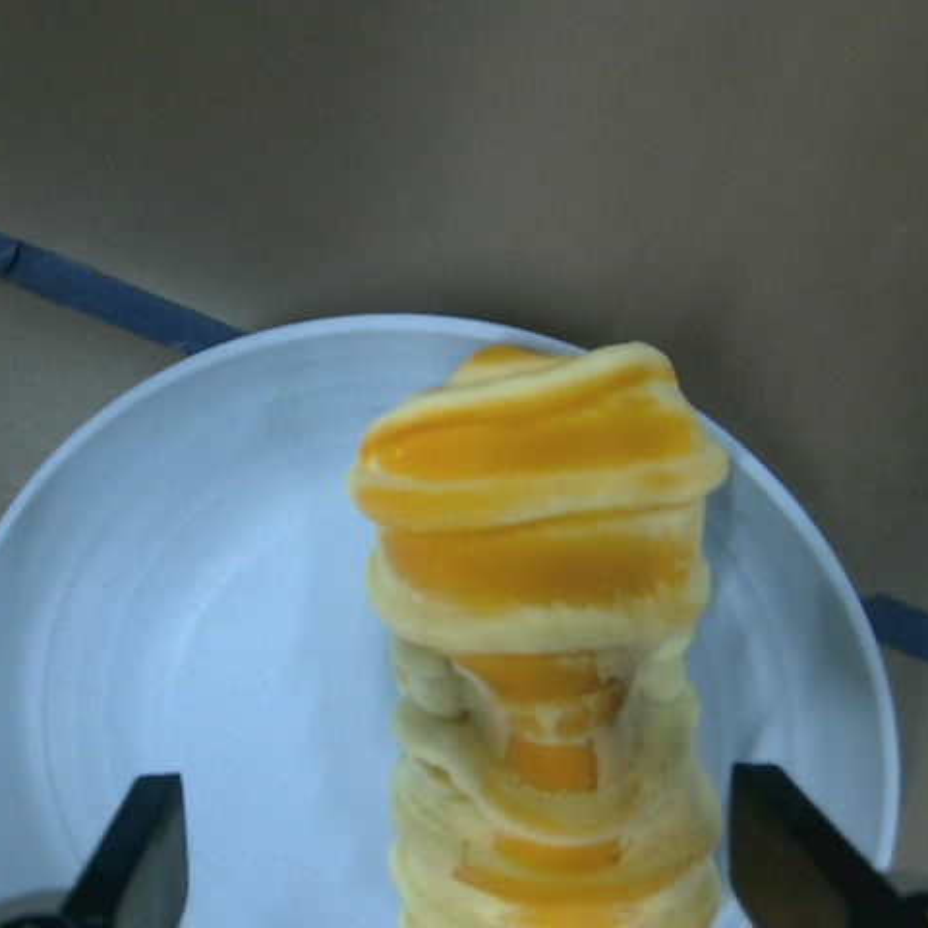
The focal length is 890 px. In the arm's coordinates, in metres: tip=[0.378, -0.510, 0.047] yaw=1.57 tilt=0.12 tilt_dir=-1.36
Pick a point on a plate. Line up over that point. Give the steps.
Plate: pixel (163, 617)
Where the gripper would land: (453, 794)
Offset right in the image ≈ -0.069 m
Offset up in the image ≈ 0.019 m
Image right, in the arm's axes = (cos(yaw), sin(yaw)) = (cos(1.57), sin(1.57)) = (0.001, 1.000)
Image up, in the arm's axes = (-sin(yaw), cos(yaw)) = (-1.000, 0.001)
Move = offset right × image right + offset up × image up = -0.069 × (0.001, 1.000) + 0.019 × (-1.000, 0.001) = (-0.019, -0.069) m
Target = tip + move = (0.378, -0.510) + (-0.019, -0.069) = (0.359, -0.579) m
Distance to move = √((-0.019)² + (-0.069)²) = 0.072 m
Lined up before moving (within 0.02 m)? 0.072 ≥ 0.02, so no
